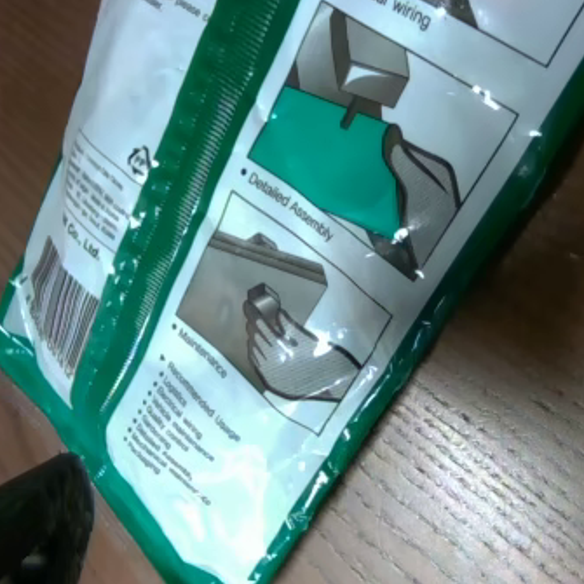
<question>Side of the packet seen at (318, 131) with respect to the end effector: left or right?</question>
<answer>Left.</answer>
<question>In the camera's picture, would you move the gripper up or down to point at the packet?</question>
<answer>Up.</answer>
